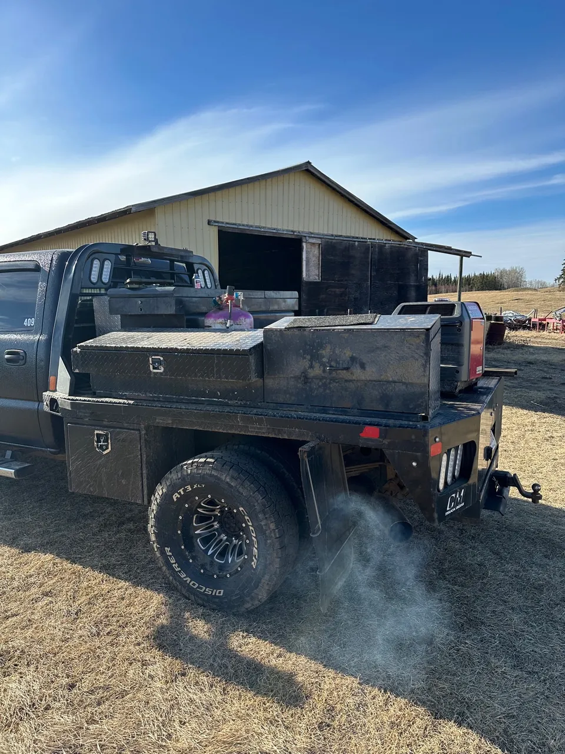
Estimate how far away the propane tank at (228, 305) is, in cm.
352.1
